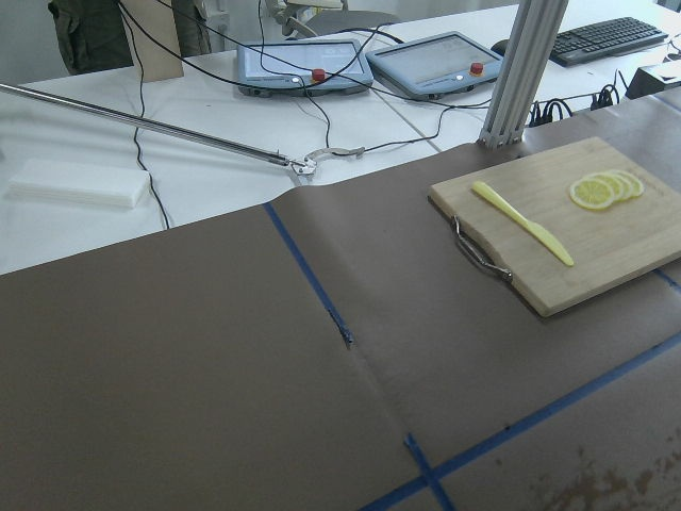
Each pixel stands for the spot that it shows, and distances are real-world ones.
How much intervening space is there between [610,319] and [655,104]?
1.912 feet

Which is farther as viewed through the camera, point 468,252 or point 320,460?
point 468,252

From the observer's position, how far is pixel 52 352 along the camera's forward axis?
1.614 ft

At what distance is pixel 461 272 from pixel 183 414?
13.76 inches

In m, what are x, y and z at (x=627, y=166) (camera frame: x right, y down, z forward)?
(0.433, -0.137, 0.745)

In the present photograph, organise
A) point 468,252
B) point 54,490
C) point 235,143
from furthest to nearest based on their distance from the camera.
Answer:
point 235,143 > point 468,252 > point 54,490

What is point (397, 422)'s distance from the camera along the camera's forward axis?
0.464m

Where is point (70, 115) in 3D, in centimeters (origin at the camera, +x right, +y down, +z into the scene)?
(-53.5, -28.2, 97.7)

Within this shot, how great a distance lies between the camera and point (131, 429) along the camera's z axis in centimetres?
44.4

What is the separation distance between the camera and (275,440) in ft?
1.460

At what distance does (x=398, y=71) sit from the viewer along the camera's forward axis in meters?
1.124

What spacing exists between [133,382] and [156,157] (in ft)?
1.775

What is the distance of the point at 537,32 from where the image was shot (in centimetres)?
65.8

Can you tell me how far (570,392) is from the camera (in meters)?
0.495

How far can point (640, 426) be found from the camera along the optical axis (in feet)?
1.553

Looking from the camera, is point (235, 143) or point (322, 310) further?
point (235, 143)

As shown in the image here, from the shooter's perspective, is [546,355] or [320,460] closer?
[320,460]

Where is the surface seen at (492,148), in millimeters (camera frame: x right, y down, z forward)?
(238, -172, 777)

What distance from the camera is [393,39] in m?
1.254

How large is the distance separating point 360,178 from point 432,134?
359mm

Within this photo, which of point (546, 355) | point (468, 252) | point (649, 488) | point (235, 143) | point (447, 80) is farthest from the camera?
point (447, 80)

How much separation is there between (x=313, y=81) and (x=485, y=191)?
1.801 ft

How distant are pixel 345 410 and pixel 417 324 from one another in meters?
0.131
